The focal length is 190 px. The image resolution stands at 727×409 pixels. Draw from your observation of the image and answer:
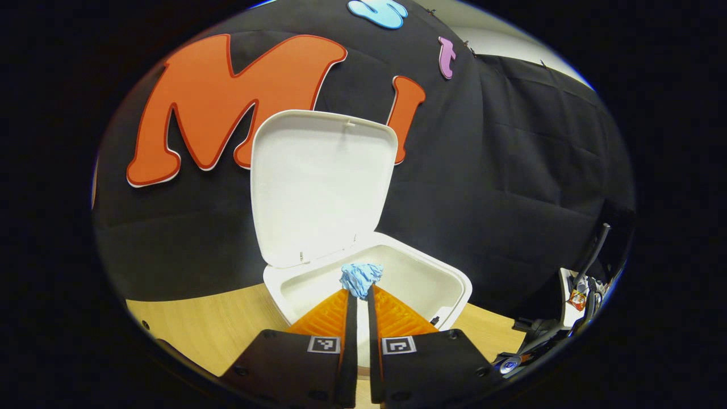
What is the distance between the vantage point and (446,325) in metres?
0.141

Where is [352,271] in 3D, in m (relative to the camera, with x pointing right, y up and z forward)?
(-0.008, -0.053, 0.127)

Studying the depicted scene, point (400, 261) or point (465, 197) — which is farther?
point (465, 197)

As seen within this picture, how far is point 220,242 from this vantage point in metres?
0.285

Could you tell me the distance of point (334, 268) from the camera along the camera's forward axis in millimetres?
272

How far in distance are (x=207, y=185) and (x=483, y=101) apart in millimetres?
1197

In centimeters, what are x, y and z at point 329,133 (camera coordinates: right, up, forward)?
(-3.8, 9.6, 18.7)

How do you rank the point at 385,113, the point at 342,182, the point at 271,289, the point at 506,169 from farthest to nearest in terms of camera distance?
the point at 506,169 > the point at 385,113 > the point at 342,182 > the point at 271,289

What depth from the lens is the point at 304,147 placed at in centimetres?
17.6

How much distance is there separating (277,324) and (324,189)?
427 millimetres

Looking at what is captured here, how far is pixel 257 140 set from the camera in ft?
0.438

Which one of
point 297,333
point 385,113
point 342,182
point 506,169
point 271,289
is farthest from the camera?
point 506,169

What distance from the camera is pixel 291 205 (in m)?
0.197

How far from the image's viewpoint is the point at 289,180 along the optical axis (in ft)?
0.597

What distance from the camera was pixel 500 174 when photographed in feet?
2.348

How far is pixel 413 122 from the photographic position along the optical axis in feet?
1.636

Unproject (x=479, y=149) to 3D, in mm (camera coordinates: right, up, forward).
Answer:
(596, 346, 753)

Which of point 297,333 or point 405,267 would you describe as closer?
point 297,333

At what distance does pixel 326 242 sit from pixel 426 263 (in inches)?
6.21

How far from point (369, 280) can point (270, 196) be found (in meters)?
0.135

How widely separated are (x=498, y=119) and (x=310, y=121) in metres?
1.003

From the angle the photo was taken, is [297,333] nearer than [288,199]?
Yes

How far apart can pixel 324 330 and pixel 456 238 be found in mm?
972
